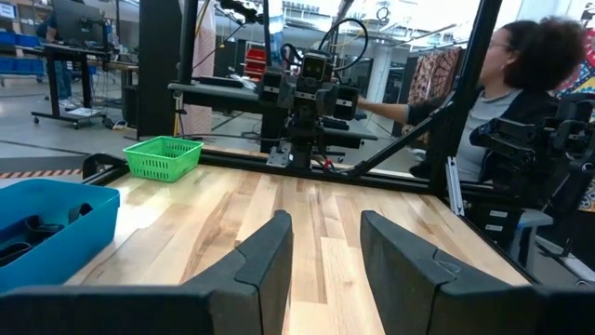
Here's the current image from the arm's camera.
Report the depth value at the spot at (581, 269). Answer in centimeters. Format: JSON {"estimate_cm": 225.0}
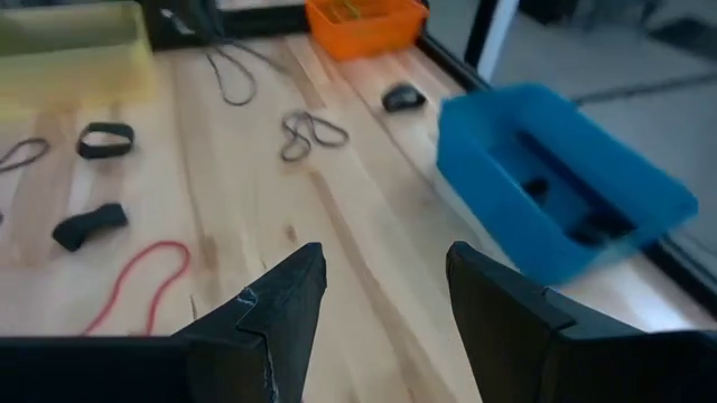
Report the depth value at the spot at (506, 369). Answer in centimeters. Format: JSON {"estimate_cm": 7.4}
